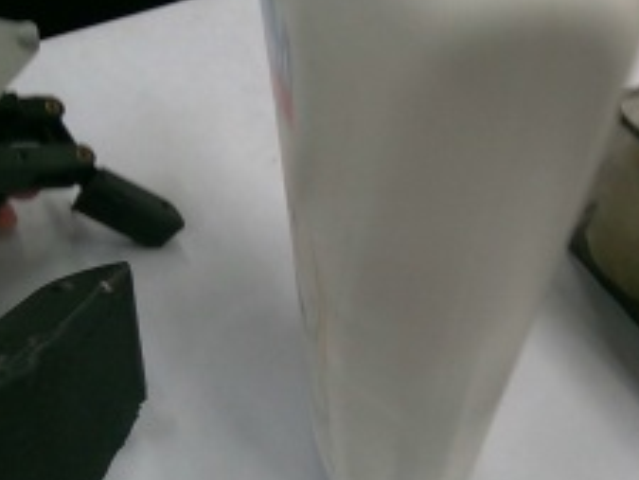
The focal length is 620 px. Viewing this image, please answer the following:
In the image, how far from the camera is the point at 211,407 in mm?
231

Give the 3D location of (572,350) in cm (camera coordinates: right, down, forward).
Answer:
(9.9, 4.3, 23.3)

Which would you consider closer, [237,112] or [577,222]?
[577,222]

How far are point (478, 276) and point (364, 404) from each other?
0.052m

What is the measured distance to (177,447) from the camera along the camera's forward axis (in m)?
0.223

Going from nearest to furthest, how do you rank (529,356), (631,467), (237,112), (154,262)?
(631,467) → (529,356) → (154,262) → (237,112)

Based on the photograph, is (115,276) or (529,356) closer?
(115,276)

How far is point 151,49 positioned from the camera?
366 millimetres

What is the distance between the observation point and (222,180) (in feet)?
0.985

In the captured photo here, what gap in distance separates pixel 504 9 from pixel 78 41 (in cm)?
36.2

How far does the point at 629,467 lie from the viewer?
8.08 inches

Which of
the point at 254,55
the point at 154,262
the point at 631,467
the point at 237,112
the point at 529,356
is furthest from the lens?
the point at 254,55

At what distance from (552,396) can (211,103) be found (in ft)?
0.735

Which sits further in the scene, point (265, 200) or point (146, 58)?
point (146, 58)

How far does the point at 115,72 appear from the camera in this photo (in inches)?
14.01

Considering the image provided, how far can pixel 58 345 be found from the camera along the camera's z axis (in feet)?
0.234

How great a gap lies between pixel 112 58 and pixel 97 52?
0.037ft

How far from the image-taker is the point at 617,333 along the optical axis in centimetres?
23.6

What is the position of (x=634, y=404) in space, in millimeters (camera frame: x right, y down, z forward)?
(117, 61, 218)

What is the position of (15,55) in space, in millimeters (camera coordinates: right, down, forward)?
(-85, -52, 182)

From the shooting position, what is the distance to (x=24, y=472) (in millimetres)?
66

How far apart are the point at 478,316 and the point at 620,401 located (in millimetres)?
152

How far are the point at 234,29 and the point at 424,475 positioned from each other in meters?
0.296
